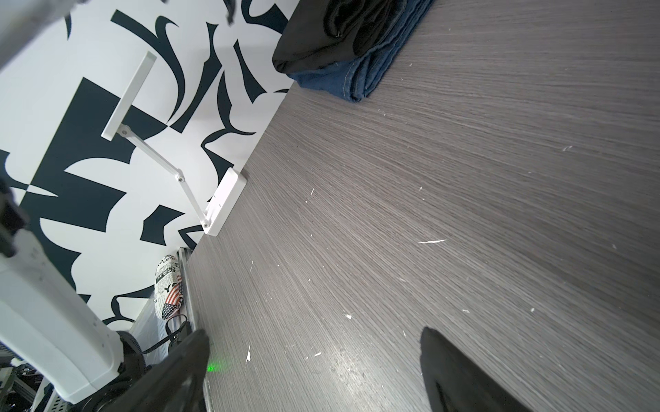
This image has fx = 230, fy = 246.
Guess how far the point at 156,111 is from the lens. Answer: Roughly 0.472 meters.
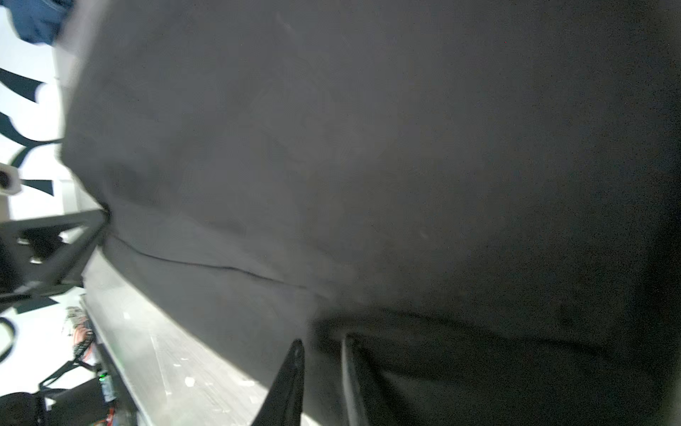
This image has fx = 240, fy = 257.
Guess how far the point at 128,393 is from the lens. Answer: Roughly 0.365 meters.
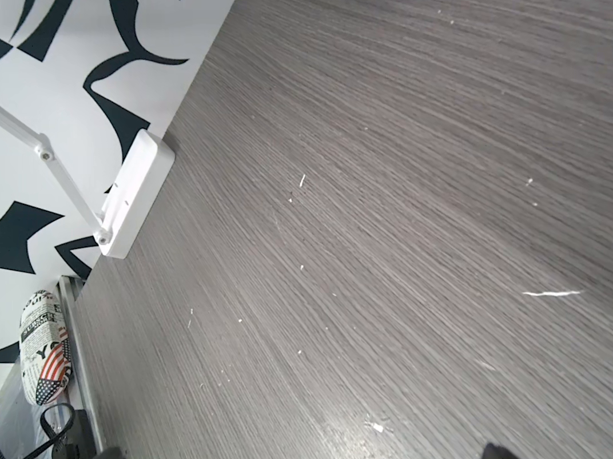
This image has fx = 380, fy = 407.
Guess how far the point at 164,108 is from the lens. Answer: Roughly 0.531 meters.
